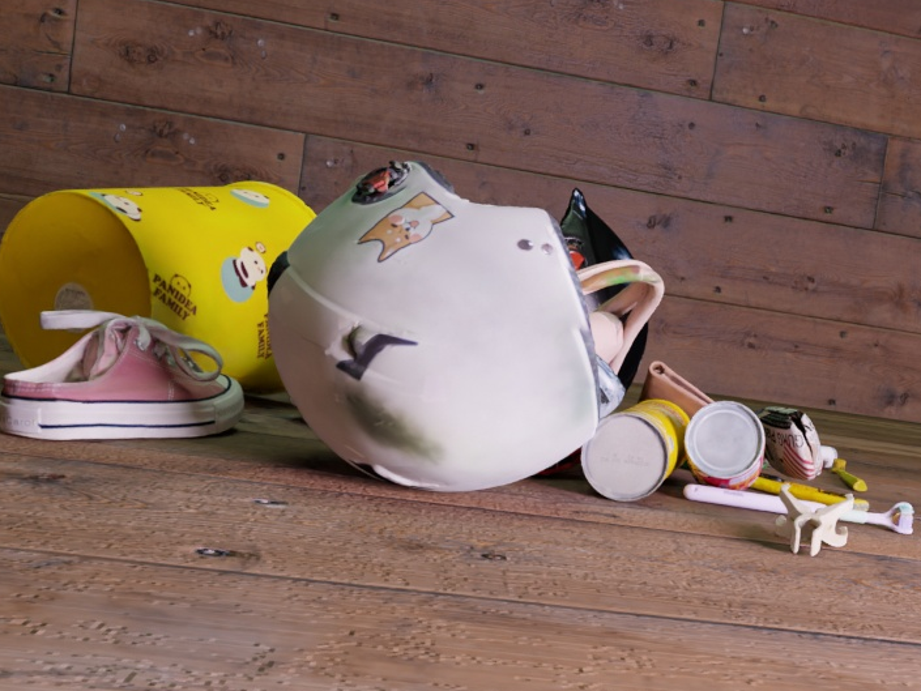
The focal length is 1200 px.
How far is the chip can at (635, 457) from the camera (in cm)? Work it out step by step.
Edge pixels: (581, 450), (682, 450)
Real size parallel to the image plane ≈ 8.6 cm
Size in pixels = 682 − 581 = 101 px
Distance = focal length × real size ÷ size in pixels = 1200 × 8.6 ÷ 101 = 102.2 cm
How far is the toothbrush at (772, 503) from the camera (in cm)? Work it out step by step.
Edge pixels: (685, 498), (914, 518)
Real size parallel to the image plane ≈ 18.8 cm
Size in pixels = √((914 − 685)² + (518 − 498)²) = 230 px
Distance = focal length × real size ÷ size in pixels = 1200 × 18.8 ÷ 230 = 98.1 cm
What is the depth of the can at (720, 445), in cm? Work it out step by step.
Edge pixels: (725, 400), (725, 488)
Real size parallel to the image plane ≈ 7.5 cm
Size in pixels = 488 − 400 = 88 px
Distance = focal length × real size ÷ size in pixels = 1200 × 7.5 ÷ 88 = 102.3 cm
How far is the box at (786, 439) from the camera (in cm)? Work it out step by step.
Edge pixels: (791, 408), (791, 479)
Real size parallel to the image plane ≈ 6.8 cm
Size in pixels = 479 − 408 = 71 px
Distance = focal length × real size ÷ size in pixels = 1200 × 6.8 ÷ 71 = 114.9 cm
